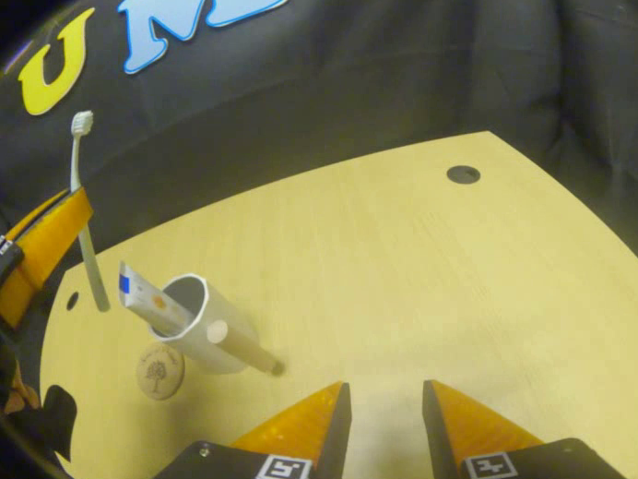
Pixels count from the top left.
> How much extra distance from the camera does the spot at pixel (397, 190) have compared with the white cup near (208, 328) in millimeters?
205 millimetres
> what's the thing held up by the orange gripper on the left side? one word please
toothbrush
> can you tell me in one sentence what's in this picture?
a gripper on the left holds up a toothbrush near a white cup with a tube in it, on a pale wooden table in front of a black cloth, while another gripper's jaws are open at the bottom.
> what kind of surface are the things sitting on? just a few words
a pale wooden tabletop
